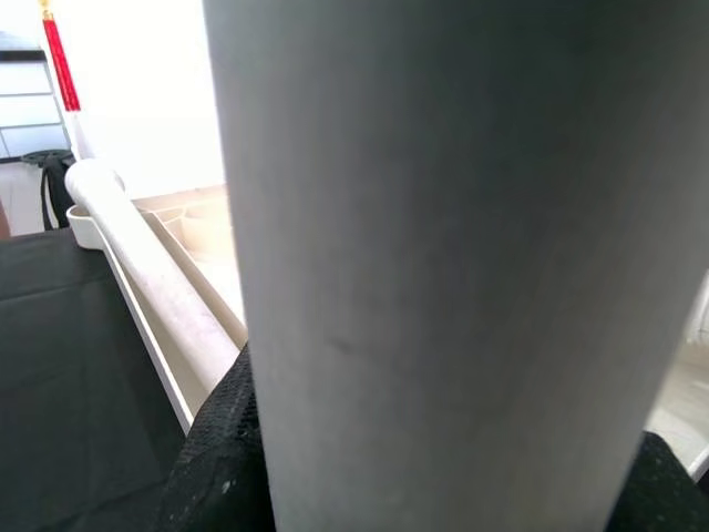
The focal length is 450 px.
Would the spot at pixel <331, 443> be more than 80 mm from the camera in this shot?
No
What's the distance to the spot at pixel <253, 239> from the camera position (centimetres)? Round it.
About 6 cm
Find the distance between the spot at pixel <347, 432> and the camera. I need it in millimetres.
About 60 mm
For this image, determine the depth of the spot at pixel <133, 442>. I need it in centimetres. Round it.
About 25 cm
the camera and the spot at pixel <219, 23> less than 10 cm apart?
Yes
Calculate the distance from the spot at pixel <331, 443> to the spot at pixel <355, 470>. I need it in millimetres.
About 5 mm
